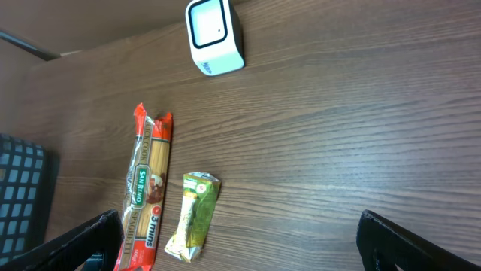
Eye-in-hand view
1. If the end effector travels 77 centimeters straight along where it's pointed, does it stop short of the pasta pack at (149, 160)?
No.
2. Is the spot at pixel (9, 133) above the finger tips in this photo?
Yes.
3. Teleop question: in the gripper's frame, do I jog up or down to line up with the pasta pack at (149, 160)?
Move down.
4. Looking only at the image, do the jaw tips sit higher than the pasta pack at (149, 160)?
No.
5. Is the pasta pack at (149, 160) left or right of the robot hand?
From what I can see, left.
